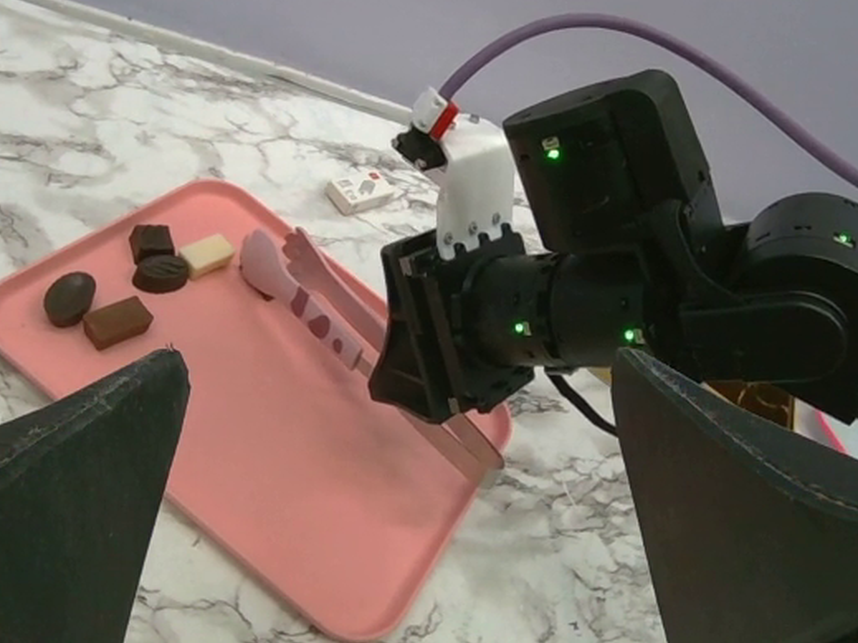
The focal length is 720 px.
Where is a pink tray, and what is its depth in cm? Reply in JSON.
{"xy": [309, 481], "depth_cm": 43.7}
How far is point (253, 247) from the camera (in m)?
0.496
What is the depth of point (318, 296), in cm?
47.4
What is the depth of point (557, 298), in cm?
32.4
